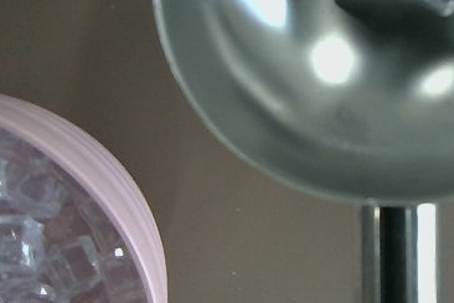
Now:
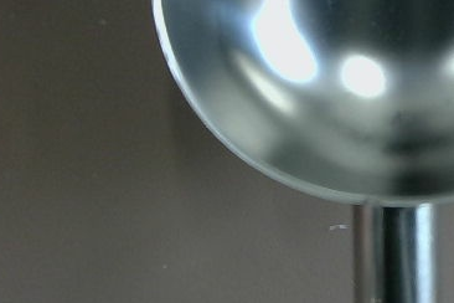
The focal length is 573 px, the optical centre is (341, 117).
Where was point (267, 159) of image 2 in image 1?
moved
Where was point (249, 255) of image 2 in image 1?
out of view
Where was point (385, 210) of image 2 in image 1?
on the gripper
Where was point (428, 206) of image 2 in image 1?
on the gripper
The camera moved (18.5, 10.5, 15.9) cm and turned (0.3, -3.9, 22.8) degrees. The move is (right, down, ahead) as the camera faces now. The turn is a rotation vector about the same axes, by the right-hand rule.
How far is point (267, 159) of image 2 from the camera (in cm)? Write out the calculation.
In image 1: it moved, so can't triangulate
Depth ≈ 11.9 cm
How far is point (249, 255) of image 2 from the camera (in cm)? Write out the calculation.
In image 1: out of view, so can't triangulate
Depth ≈ 19.5 cm
